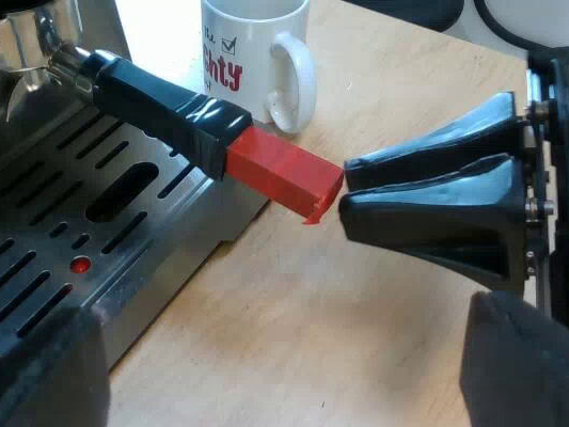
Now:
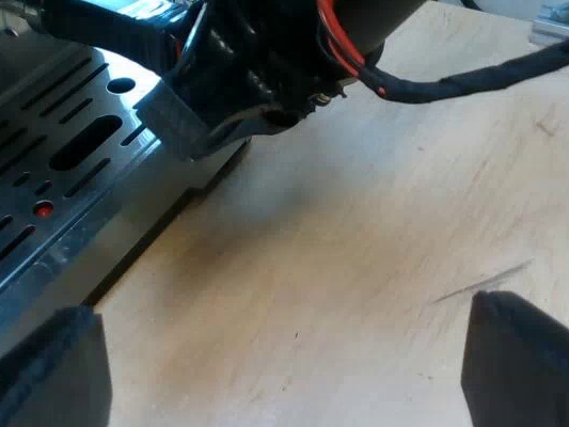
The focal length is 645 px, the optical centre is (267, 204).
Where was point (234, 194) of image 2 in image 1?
[262, 243]
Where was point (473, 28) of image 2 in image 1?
[503, 74]
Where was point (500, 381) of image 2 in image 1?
on the gripper
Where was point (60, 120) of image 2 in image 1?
[96, 164]
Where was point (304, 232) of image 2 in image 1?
[332, 290]
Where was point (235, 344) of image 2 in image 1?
[262, 409]
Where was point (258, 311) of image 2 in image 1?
[286, 374]
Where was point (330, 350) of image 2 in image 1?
[356, 423]
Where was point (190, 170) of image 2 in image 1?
[223, 223]
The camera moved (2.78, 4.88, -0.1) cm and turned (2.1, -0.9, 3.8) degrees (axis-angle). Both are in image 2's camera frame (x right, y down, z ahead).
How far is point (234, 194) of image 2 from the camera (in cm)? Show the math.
In image 1: (262, 243)
Lens distortion: small
With the camera's turn undone = (262, 243) rotated by (-2.1, 0.9, -3.8) degrees = (276, 267)
Shift in y = 267 − 194 = 73 px
Pixels from centre = 267 − 204 = 63 px
Depth = (focal length × move down − pixels from centre × move ahead) ÷ shift = (645 × 4.88 − 63 × (-0.1)) ÷ 73 = (3147.6 − (-6.3)) ÷ 73 = 3153.9 ÷ 73 = 43.2 cm
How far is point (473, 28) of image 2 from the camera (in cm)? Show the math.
In image 1: (503, 74)
Lens distortion: small
With the camera's turn undone = (503, 74) rotated by (-2.1, 0.9, -3.8) degrees = (504, 82)
Shift in y = 82 − 28 = 54 px
Pixels from centre = 82 − 204 = -122 px
Depth = (focal length × move down − pixels from centre × move ahead) ÷ shift = (645 × 4.88 − (-122) × (-0.1)) ÷ 54 = (3147.6 − 12.2) ÷ 54 = 3135.4 ÷ 54 = 58.1 cm
